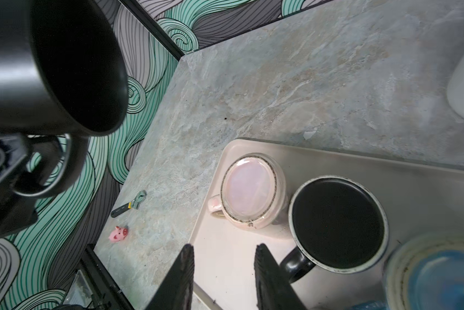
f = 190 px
Q: If the gripper is at the image centre, which way, right or left, must it move in the image to reach the black mug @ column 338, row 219?
A: right
Q: Mirror this picture across its horizontal midline: is the black mug now left or right of centre?
A: right
